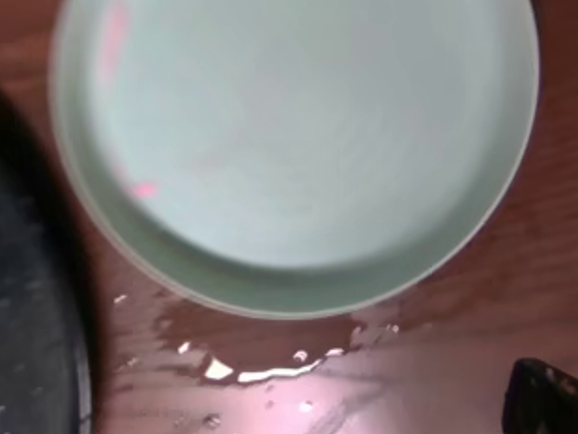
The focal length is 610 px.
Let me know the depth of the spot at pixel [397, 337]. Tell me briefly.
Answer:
Its depth is about 283 mm.
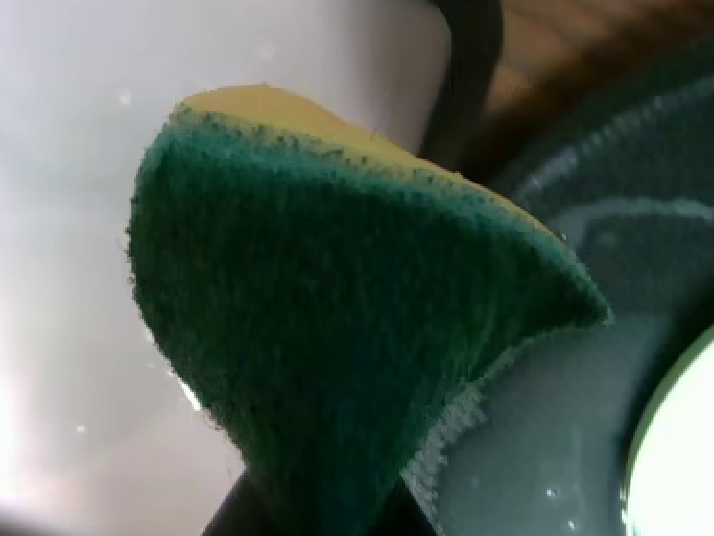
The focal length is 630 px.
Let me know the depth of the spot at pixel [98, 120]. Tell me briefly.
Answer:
Its depth is about 213 mm.
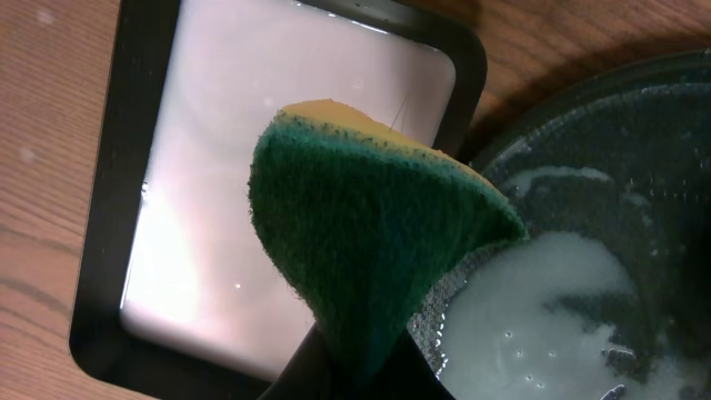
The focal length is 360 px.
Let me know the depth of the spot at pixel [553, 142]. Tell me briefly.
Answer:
Its depth is about 217 mm.
